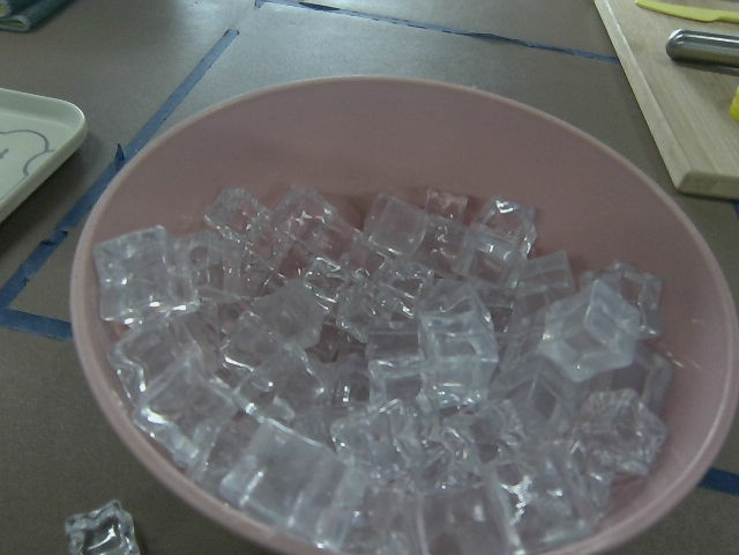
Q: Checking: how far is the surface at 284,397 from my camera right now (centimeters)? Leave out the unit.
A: 17.4
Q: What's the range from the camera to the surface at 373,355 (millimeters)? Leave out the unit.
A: 205
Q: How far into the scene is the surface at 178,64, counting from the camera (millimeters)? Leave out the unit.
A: 421
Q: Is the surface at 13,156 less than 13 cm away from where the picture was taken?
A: no
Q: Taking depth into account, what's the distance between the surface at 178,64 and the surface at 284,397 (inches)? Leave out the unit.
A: 13.6
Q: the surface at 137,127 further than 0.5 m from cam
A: no
